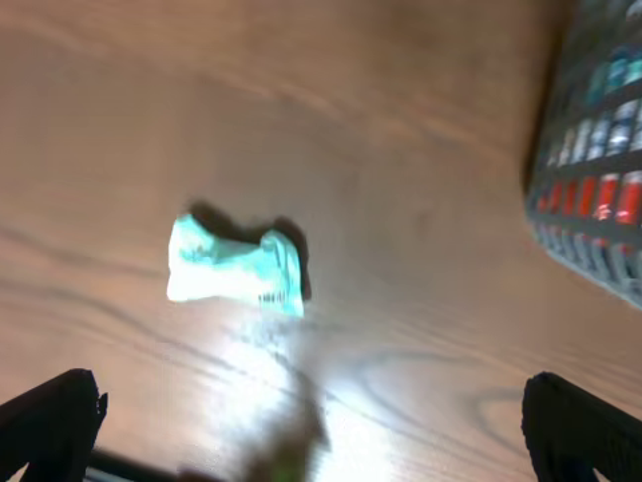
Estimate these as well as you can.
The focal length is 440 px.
For this photo, is point column 566, row 399 or point column 392, row 405 closer to the camera? Reply in plain English. Answer: Comparing point column 566, row 399 and point column 392, row 405, the smaller distance from the camera belongs to point column 566, row 399.
So how far is point column 392, row 405 from point column 566, row 399? A rough figure will do. Reply in plain English. Answer: The actual distance between point column 392, row 405 and point column 566, row 399 is close to 0.35 m.
how far away is point column 583, row 309 from the camera in this shot
A rough figure will do. Reply in plain English. Answer: The distance from the camera to point column 583, row 309 comes out to 0.39 m.
What's the spatial distance between point column 250, row 213 and point column 98, row 162? A rough figure will do. Reply in plain English. Answer: The distance separating point column 250, row 213 and point column 98, row 162 is roughly 0.15 m.
